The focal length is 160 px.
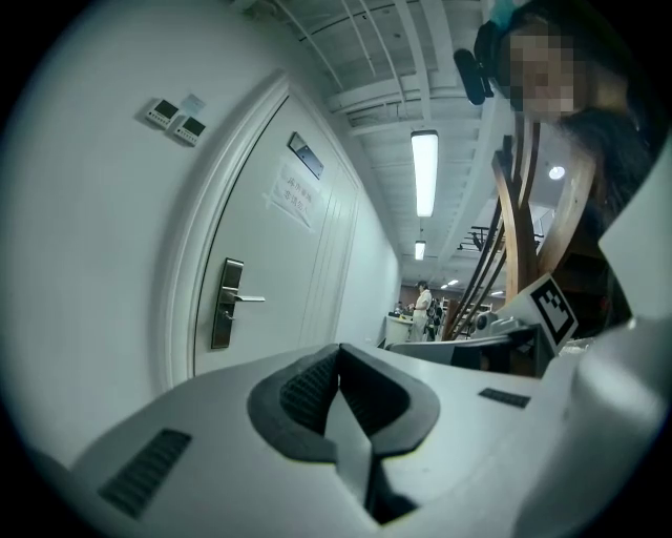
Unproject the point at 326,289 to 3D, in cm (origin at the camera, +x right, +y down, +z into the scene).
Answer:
(-7.3, 14.2, 104.8)

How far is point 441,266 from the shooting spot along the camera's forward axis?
3320 mm

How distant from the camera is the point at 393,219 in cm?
263.1

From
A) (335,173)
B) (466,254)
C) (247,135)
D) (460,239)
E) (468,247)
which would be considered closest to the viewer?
(247,135)

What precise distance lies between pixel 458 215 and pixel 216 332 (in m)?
2.685

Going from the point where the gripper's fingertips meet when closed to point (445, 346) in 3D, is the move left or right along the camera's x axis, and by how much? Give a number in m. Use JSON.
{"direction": "right", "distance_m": 0.075}

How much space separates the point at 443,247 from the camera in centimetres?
291.3

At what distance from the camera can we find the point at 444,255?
121.72 inches

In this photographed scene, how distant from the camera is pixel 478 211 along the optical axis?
4.783 ft

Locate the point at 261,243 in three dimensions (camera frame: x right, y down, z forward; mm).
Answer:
(-302, -101, 600)

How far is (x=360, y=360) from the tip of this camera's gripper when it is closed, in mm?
27

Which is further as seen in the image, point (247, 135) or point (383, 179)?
point (383, 179)

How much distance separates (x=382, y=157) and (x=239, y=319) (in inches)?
72.61

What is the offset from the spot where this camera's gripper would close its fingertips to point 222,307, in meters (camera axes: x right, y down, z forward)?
(-0.403, 0.081, 0.357)

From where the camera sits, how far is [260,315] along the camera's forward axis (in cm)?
62.3

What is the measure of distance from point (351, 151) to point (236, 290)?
1354 mm

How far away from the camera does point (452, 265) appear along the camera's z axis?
329.5 cm

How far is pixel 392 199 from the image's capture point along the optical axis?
210.7 centimetres

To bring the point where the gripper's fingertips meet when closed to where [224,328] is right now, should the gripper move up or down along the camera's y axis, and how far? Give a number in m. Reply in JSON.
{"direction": "down", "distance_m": 0.161}

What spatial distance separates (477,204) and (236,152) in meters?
2.153

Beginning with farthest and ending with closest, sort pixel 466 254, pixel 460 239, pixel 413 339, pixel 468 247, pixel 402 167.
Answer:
1. pixel 468 247
2. pixel 466 254
3. pixel 413 339
4. pixel 460 239
5. pixel 402 167

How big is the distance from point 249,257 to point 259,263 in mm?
53

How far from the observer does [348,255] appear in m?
1.246

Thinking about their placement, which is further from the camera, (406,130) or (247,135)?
(406,130)

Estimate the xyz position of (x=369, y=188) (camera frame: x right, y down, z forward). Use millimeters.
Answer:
(349, -868, 1600)

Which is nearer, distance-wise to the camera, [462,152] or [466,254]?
[462,152]

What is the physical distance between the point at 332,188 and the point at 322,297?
28.56 inches
